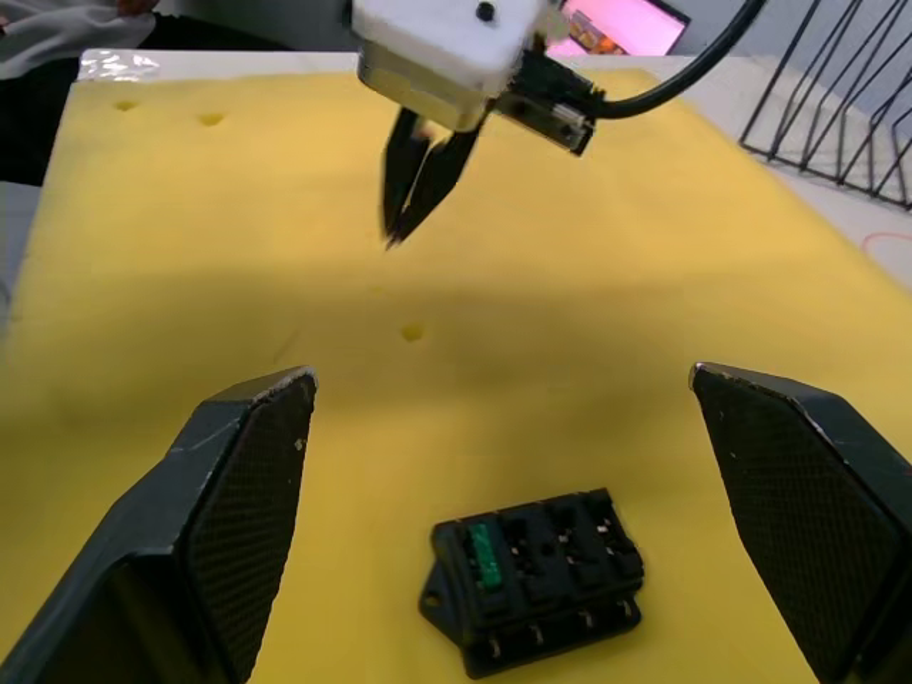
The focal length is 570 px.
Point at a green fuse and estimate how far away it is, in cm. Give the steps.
Position in the image: (492, 580)
Endpoints: (478, 525), (493, 589)
Size in pixels = √((493 - 478)² + (589 - 525)²) = 66 px
True size ≈ 2.0 cm
Depth = focal length × true size / size in pixels = 570 × 2.0 / 66 = 17.3 cm
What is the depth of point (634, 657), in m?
0.193
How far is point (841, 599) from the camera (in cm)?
6.6
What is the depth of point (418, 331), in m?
0.281
